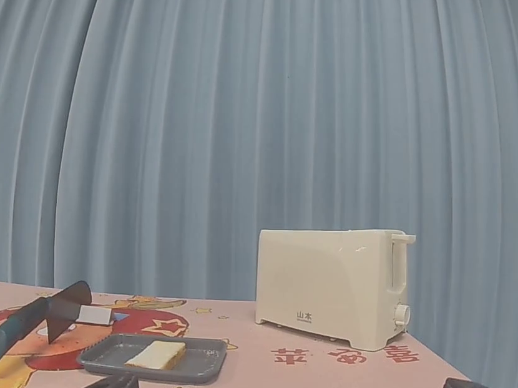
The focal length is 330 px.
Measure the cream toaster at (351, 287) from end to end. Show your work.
Real size ≈ 23.8 cm
Edges: (257, 281), (408, 292)
Apparent size = sqrt((408 - 257)^2 + (292 - 281)^2) = 151 px
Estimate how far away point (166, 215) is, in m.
1.202
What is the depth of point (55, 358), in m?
0.311
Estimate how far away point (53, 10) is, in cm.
119.7
